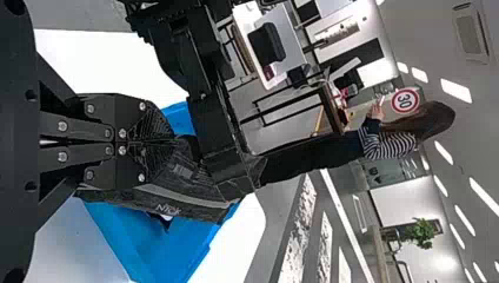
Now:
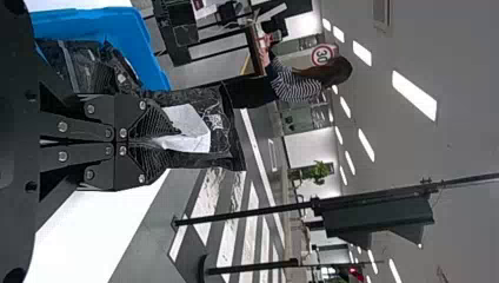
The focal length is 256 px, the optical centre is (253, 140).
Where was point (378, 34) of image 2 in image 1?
[473, 67]
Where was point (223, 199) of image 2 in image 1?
[308, 272]
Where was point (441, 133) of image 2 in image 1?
out of view
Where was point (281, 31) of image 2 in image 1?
[356, 84]
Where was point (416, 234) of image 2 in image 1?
out of view
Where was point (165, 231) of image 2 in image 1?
out of view
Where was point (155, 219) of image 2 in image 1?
out of view
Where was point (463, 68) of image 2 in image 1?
out of view
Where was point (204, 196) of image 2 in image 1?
[287, 269]
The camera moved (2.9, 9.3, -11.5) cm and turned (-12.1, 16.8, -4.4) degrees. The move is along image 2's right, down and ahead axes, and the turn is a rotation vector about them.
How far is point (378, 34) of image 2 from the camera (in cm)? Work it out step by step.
Match in image 1: (473, 67)
Lens distortion: small
Without the rotation = (473, 67) rotated by (12.1, -16.8, 4.4) degrees = (382, 37)
Shift in x = 382 - 378 = 4 px, too small to triangulate
Depth by eye: about 436.7 cm
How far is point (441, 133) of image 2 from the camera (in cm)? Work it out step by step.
Match in image 1: out of view, so can't triangulate
Depth by eye: about 299.1 cm
